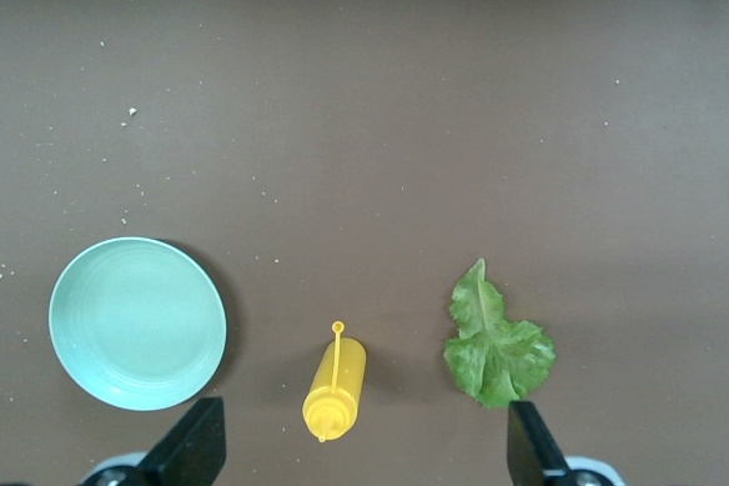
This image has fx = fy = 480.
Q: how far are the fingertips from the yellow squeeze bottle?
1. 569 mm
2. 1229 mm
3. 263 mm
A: 3
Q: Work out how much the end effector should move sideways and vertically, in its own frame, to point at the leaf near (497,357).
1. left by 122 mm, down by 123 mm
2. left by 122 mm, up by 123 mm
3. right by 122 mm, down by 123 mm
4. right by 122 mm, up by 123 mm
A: 3
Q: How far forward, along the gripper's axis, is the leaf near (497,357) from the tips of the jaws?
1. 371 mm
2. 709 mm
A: 1
